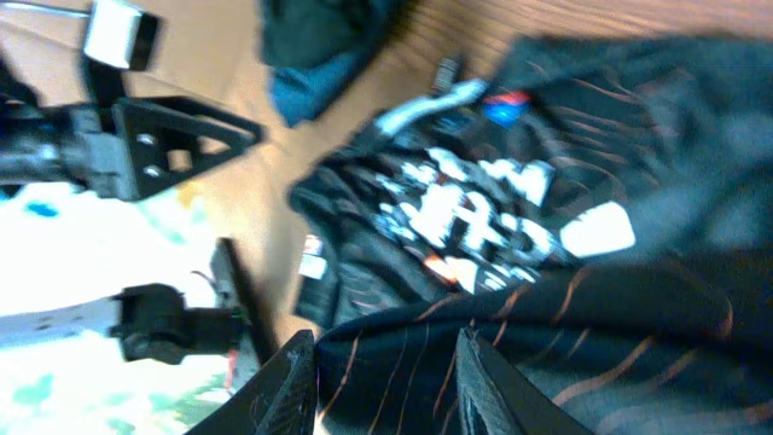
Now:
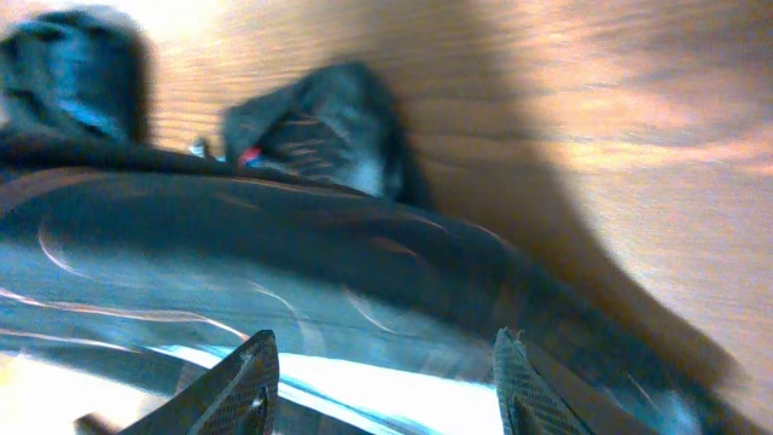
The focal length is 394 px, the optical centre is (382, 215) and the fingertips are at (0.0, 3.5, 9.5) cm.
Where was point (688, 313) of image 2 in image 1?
out of view
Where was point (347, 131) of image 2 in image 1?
[679, 133]
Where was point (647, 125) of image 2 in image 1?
out of view
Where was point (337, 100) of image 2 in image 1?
[690, 86]
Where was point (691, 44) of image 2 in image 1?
out of view
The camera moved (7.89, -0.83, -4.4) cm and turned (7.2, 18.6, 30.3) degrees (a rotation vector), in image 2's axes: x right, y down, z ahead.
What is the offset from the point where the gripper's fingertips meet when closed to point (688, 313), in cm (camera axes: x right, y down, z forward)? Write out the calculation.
In image 1: out of view, so can't triangulate
Estimated depth ≈ 20.1 cm
Right of the camera ≈ 15.8 cm
Down from the camera ≈ 5.0 cm
Offset = (right, down, depth) - fingertips = (15.8, 5.0, 20.1) - (0.0, 3.5, 9.5) = (15.8, 1.5, 10.6) cm
Would the fingertips close on that exact spot? no
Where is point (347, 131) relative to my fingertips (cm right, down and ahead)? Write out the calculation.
In image 1: (679, 133)
Lens distortion: small
With the camera's turn undone = (679, 133) rotated by (-7.2, -18.6, -30.3) degrees = (459, 105)
Parallax in x = 459 - 347 = 112 px
Pixels from centre = 459 - 382 = 77 px
Depth = (focal length × move right - pixels from centre × move ahead) / parallax = (394 × 7.89 - 77 × (-4.4)) / 112 = (3108.66 - (-338.8)) / 112 = 3447.46 / 112 = 30.8 cm
Right of the camera = (x - centre x) × depth / focal length = (347 - 382) × 30.8 / 394 = -2.7 cm
Down from the camera = (y - centre y) × depth / focal length = (131 - 215) × 30.8 / 394 = -6.6 cm
Offset = (right, down, depth) - fingertips = (-2.7, -6.6, 30.8) - (0.0, 3.5, 9.5) = (-2.7, -10.1, 21.3) cm
Would the fingertips close on that exact spot? no
